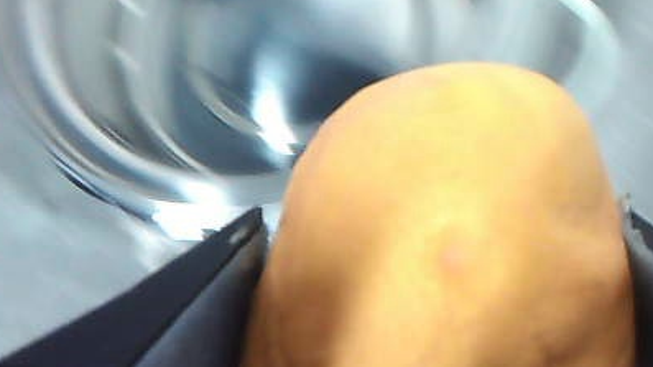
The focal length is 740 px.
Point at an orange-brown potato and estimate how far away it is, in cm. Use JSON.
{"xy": [448, 269], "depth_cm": 8.6}
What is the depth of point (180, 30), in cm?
41.4
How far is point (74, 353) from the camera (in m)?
0.081
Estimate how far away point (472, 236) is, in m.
0.089
